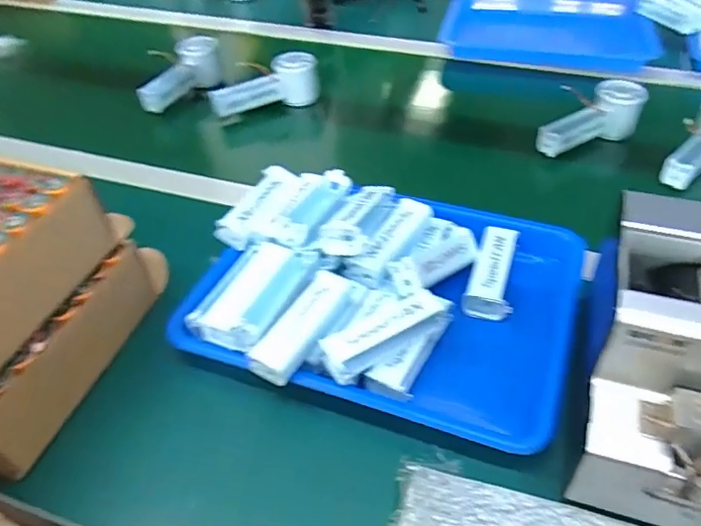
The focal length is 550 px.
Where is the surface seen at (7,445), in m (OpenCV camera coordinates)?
(-0.244, 0.130, 0.413)

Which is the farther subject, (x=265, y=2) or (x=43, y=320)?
(x=265, y=2)

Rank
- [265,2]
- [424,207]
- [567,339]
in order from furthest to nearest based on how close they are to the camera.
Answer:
[265,2] → [424,207] → [567,339]

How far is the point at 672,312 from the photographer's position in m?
0.312

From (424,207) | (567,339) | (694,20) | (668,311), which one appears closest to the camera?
(668,311)

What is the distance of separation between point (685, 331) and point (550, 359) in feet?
0.472

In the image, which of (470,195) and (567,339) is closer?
(567,339)

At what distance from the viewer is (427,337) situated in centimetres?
46.0

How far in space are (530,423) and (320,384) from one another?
0.166 metres

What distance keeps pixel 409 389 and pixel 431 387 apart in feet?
0.060

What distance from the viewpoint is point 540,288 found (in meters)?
0.507

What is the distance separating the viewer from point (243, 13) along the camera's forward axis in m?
1.139

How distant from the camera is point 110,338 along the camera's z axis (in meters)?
0.495

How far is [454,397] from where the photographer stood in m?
0.440

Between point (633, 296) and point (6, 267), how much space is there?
40.9cm

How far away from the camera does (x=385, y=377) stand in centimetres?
44.4

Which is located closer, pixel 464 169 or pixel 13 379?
pixel 13 379

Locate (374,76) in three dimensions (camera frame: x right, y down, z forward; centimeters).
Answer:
(5.6, -41.3, 122.8)

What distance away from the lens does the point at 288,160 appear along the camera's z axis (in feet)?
4.454

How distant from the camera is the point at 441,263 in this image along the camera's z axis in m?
0.486

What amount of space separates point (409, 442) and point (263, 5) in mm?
1011

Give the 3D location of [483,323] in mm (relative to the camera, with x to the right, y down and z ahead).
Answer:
(121, 55, 492)

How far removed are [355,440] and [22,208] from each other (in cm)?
30.1
